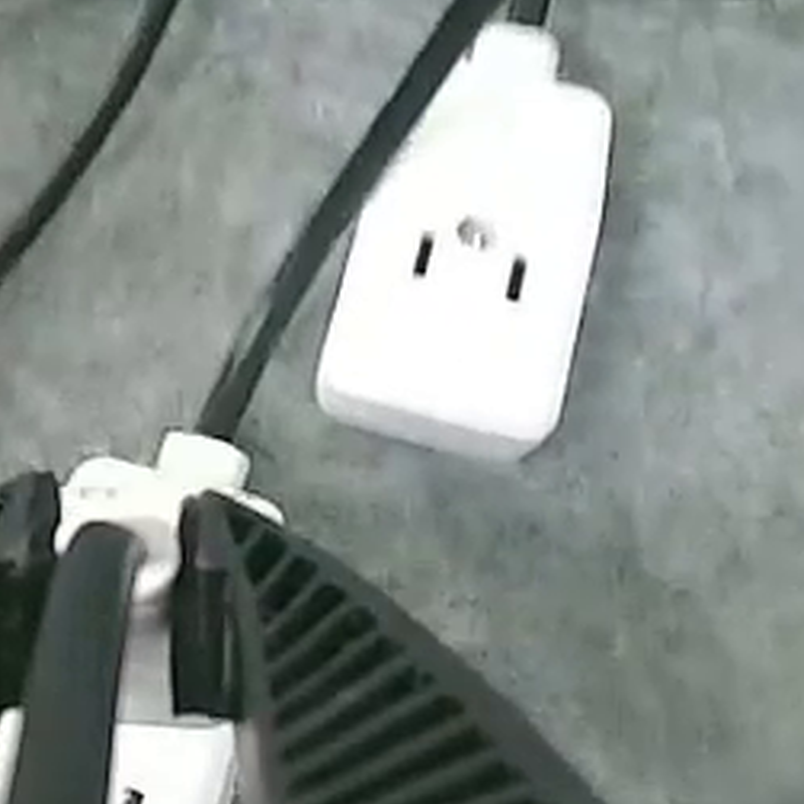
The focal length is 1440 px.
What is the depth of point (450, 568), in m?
0.188
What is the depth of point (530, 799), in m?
0.087
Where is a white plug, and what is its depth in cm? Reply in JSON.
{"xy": [462, 286], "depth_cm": 18.2}
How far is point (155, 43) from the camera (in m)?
0.218
